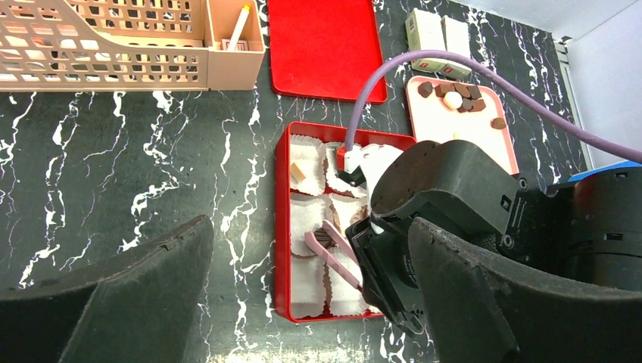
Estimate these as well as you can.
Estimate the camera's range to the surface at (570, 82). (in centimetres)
77 centimetres

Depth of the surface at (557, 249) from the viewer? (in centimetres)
18 centimetres

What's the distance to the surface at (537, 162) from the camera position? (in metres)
0.65 metres

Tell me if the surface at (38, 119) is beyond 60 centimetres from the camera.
no

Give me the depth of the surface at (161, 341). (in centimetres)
10 centimetres

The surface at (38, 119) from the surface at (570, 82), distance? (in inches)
40 inches

